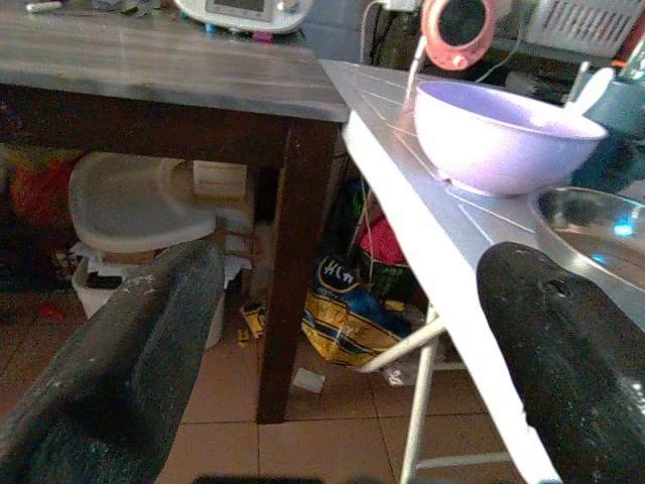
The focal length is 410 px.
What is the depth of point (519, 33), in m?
0.767
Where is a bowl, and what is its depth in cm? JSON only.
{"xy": [498, 141], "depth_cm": 26.4}
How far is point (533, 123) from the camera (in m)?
0.359
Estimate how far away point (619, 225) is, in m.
0.282
